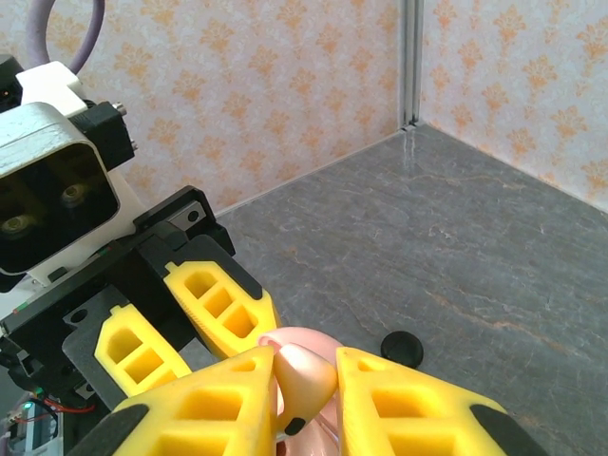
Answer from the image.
**Estimate the distance that separates pixel (396,175) and pixel (27,137).
(A) 31.7cm (B) 66.9cm**
B

**For this image, is pixel (27,137) less than 25cm away from the camera?
(A) Yes (B) No**
A

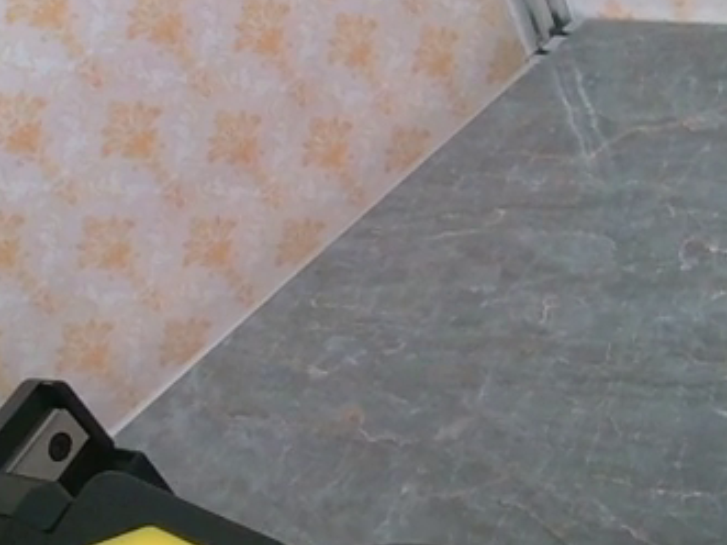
**Estimate the distance that separates pixel (271,267) and pixel (280,80).
(A) 17.0cm (B) 9.2cm**
A

**For this image, is pixel (271,267) less than 200cm away from the camera?
(A) Yes (B) No**
A

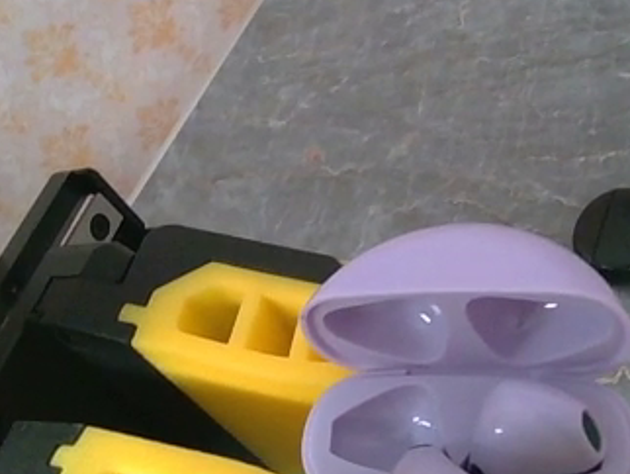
**Estimate the distance that separates pixel (454,59) and pixel (282,183).
(A) 15.0cm (B) 26.4cm**
A

**For this image, is pixel (157,426) less than 24cm away from the camera?
(A) Yes (B) No**
A

